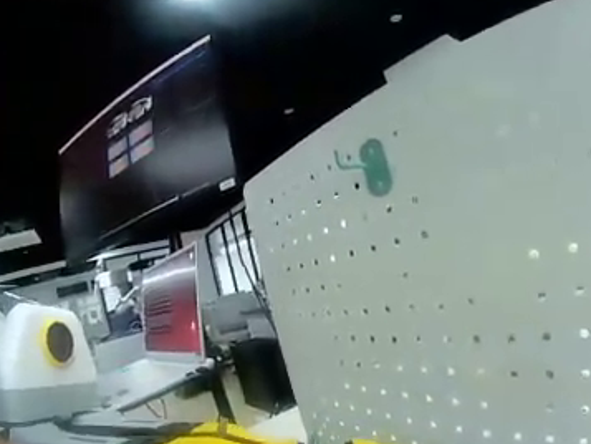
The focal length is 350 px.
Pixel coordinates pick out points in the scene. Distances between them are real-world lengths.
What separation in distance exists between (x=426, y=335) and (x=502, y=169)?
0.133 m

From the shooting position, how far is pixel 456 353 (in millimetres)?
218

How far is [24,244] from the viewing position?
4.536 metres

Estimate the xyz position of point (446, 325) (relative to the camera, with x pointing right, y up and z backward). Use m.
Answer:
(0.107, -0.071, -0.224)

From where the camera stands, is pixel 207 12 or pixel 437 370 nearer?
pixel 437 370

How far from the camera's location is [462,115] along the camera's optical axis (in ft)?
0.655

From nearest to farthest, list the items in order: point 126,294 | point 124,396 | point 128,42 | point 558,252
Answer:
point 558,252, point 124,396, point 128,42, point 126,294

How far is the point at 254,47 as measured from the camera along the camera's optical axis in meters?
2.629

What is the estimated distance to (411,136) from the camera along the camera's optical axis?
0.235 metres

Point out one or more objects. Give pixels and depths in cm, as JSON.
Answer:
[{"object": "plate", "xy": [373, 168], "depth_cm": 26.7}]

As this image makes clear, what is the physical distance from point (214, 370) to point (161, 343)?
22.6 cm

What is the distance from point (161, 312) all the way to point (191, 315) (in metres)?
0.164

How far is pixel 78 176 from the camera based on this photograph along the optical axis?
808 millimetres

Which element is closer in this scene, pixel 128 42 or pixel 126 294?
pixel 128 42

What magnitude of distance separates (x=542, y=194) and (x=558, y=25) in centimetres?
10.5

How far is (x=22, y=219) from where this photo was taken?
399.0 cm

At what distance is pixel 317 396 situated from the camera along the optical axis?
368 millimetres

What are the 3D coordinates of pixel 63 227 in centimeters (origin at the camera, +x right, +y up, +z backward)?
(-65.1, 1.0, -83.0)
